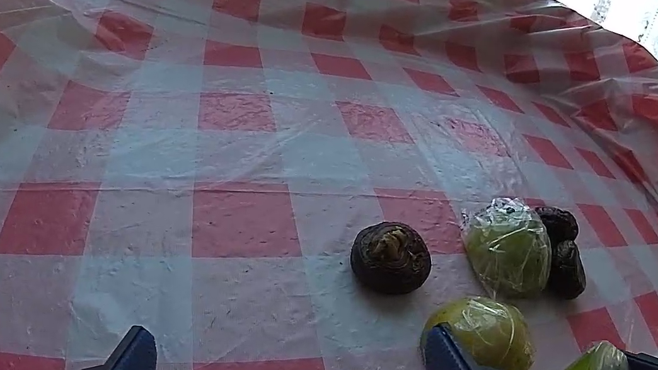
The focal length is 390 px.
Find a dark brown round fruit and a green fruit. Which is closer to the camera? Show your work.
Dark brown round fruit: pixel (390, 258), depth: about 18.6 cm
Green fruit: pixel (491, 332), depth: about 15.6 cm
Compare the depths: 15.6 < 18.6
Answer: green fruit
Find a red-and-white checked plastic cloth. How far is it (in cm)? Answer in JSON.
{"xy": [109, 116], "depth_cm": 25.6}
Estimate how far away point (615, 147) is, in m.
0.421
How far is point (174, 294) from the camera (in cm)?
17.4
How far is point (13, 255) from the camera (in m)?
0.166
